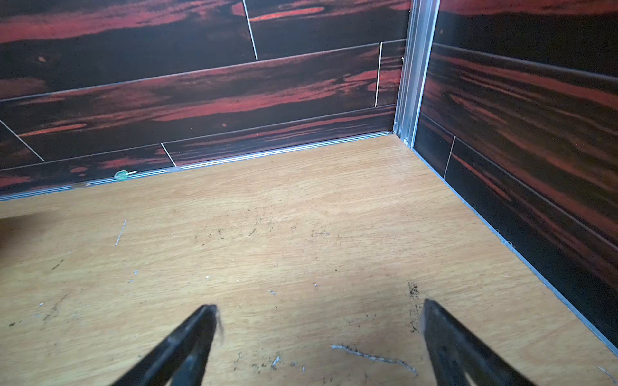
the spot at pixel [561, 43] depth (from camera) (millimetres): 198
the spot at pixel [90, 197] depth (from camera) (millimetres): 386
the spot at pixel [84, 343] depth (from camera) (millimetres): 199
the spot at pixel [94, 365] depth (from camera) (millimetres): 184
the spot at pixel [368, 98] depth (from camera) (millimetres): 449
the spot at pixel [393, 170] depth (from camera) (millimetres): 356
